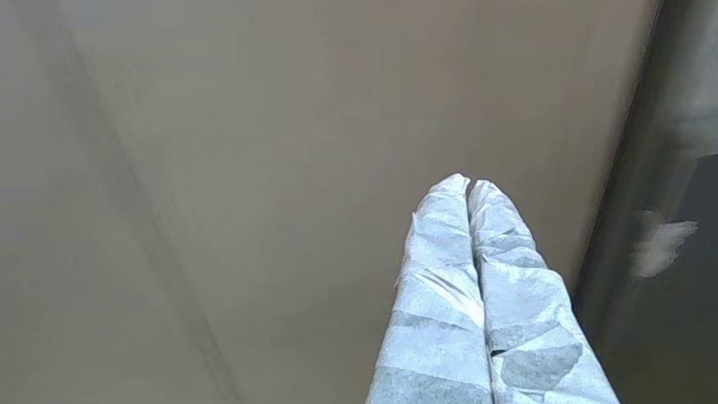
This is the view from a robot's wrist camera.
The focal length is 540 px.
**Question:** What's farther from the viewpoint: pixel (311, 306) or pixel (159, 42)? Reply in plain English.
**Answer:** Given pixel (311, 306) and pixel (159, 42), the farther one from the lens is pixel (311, 306).

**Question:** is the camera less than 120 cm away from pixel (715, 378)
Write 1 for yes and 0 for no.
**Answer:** 1

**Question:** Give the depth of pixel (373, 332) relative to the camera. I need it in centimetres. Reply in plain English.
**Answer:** From the lens, pixel (373, 332) is about 79.8 cm away.

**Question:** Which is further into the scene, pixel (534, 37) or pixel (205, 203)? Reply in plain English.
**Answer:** Between pixel (534, 37) and pixel (205, 203), the one lying at greater depth is pixel (205, 203).

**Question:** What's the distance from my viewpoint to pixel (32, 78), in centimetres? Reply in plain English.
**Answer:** From where the picture was taken, pixel (32, 78) is about 47.4 cm away.

